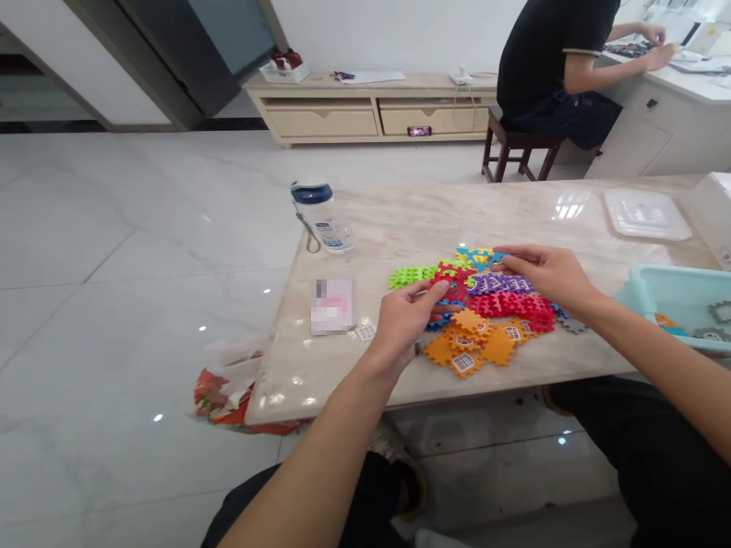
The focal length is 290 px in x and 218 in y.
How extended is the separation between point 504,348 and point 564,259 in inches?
9.74

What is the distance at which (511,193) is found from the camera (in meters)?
0.736

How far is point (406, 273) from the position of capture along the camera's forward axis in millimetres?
606

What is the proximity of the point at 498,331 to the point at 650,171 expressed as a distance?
3.386ft

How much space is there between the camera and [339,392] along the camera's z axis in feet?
1.088

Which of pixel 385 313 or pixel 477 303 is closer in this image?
pixel 385 313

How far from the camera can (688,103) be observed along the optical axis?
0.537 m

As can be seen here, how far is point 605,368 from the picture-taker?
16.28 inches

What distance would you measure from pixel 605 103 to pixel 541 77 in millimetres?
300

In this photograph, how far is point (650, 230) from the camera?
55.1cm

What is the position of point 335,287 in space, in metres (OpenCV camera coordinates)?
(-0.051, 0.034, 0.630)

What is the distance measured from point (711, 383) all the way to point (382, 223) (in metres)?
0.671

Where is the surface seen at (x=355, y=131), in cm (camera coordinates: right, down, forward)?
(-6.2, -113.3, 176.2)

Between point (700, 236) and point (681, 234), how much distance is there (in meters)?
0.048

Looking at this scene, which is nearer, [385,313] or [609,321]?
[609,321]

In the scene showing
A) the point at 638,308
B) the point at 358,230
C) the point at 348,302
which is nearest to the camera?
the point at 638,308

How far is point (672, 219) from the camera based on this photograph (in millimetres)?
552

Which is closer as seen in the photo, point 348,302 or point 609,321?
point 609,321

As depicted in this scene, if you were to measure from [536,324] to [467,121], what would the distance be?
1742 millimetres

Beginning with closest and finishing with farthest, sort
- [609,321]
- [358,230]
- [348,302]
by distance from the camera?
[609,321] → [348,302] → [358,230]

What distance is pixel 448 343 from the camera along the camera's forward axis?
0.492 meters

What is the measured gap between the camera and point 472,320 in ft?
1.630

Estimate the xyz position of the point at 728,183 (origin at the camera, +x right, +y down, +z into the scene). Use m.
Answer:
(0.834, -0.278, 0.442)
